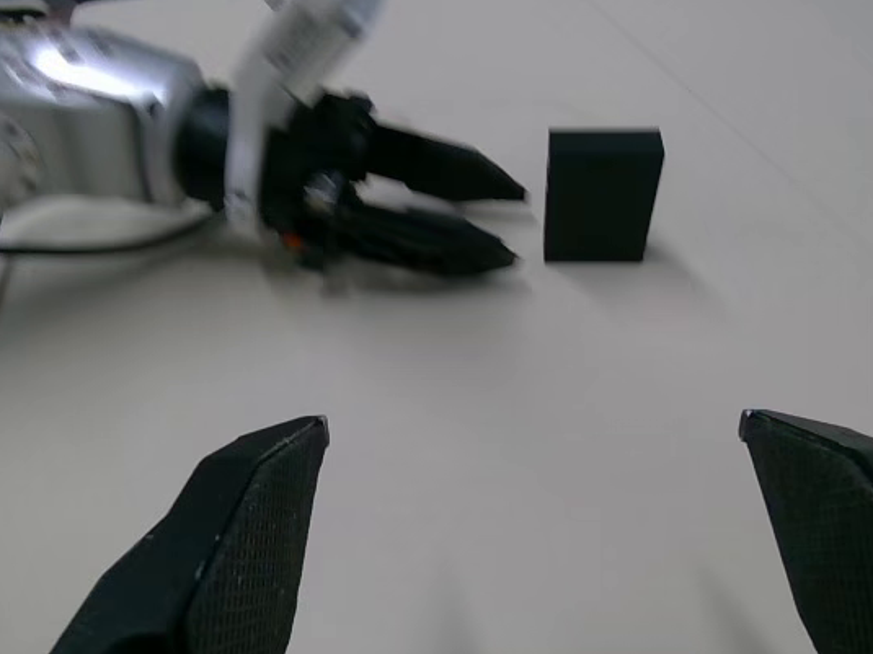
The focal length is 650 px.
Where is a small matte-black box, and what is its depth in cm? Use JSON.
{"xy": [604, 173], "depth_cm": 25.3}
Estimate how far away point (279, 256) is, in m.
0.294
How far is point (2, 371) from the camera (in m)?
0.254
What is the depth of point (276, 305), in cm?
27.3
